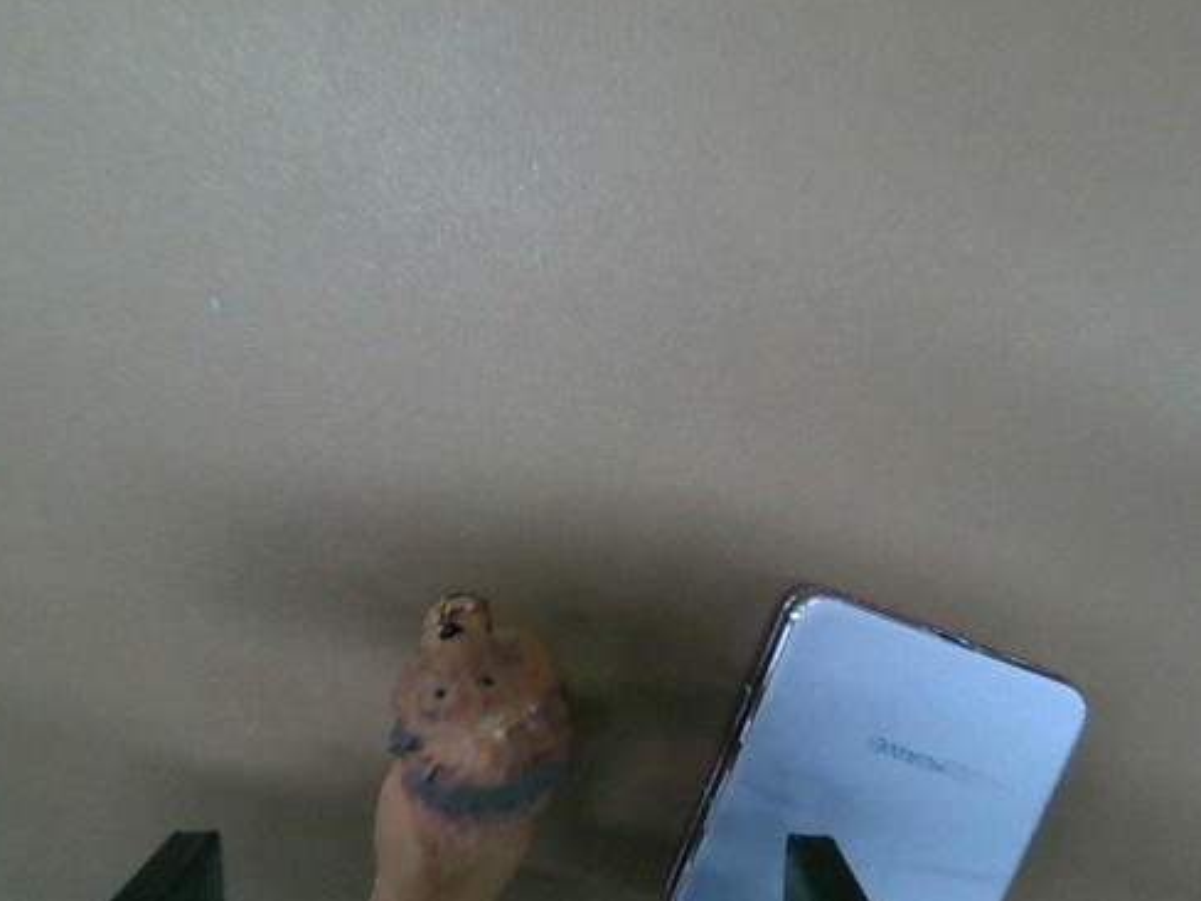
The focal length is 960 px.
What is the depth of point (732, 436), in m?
0.221
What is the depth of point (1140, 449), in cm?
22.6
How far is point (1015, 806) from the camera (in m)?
0.220
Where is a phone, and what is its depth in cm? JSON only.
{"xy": [889, 737], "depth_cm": 21.7}
